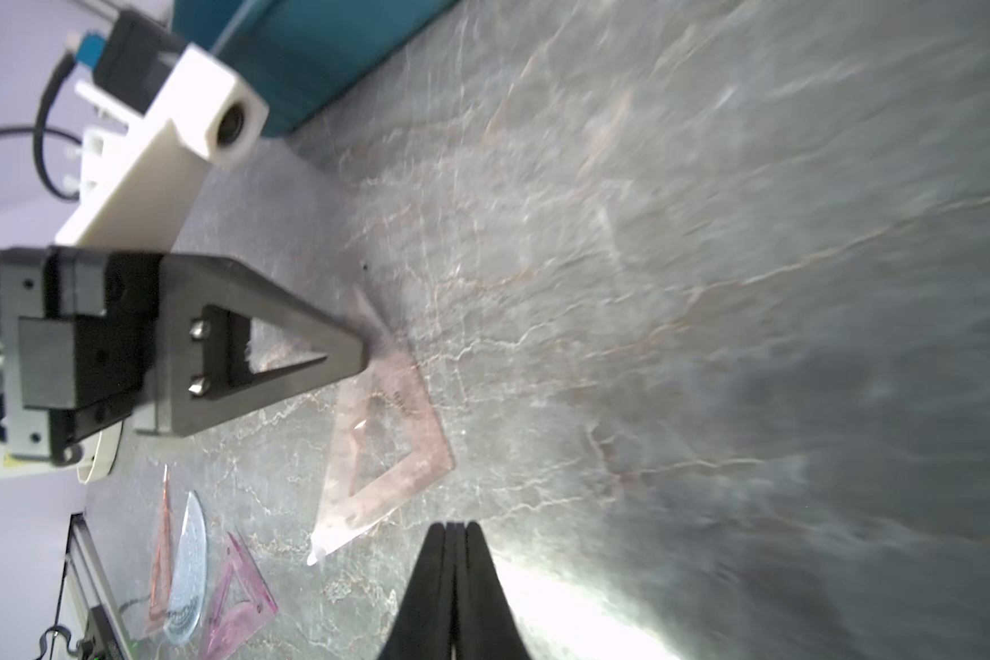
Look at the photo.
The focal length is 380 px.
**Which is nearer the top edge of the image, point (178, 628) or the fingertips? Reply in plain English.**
The fingertips are nearer the top of the image than point (178, 628).

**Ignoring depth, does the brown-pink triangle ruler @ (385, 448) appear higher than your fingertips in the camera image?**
Yes.

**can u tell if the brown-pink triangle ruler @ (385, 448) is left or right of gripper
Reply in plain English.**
For the brown-pink triangle ruler @ (385, 448), it's left.

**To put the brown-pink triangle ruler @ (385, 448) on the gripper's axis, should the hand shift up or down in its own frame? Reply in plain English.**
It's down.

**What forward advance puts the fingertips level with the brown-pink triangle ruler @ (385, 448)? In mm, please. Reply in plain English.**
Roughly 74 mm ahead of the tips.

